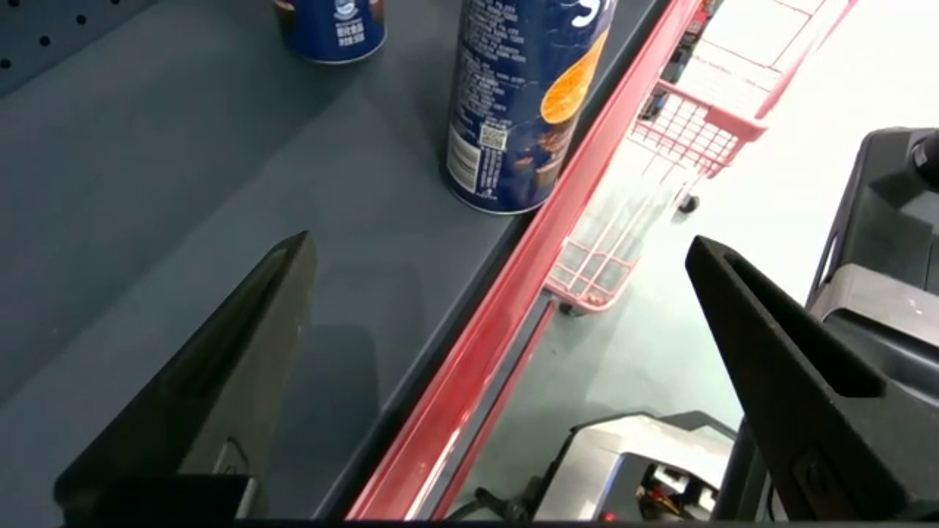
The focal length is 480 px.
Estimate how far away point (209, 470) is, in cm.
7.2
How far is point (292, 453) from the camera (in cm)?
19.8
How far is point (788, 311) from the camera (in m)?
0.097
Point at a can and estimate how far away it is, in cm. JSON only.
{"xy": [530, 46], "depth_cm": 18.3}
